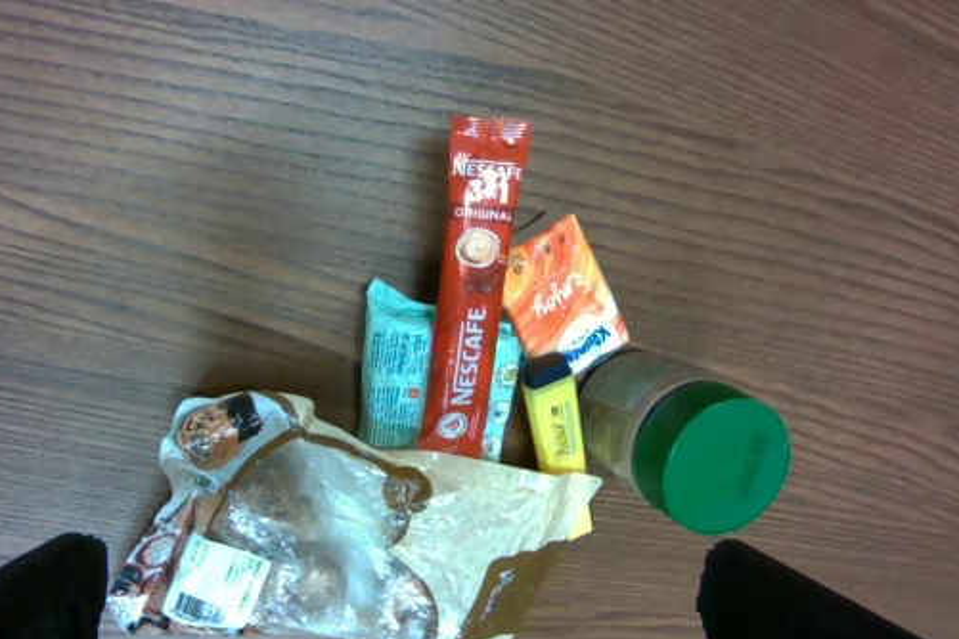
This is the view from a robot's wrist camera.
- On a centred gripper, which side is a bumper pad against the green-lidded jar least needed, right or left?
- left
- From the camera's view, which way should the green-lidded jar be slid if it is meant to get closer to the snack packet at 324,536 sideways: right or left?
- left
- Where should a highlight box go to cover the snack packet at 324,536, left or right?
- left
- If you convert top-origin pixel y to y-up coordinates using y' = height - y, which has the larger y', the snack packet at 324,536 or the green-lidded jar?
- the green-lidded jar
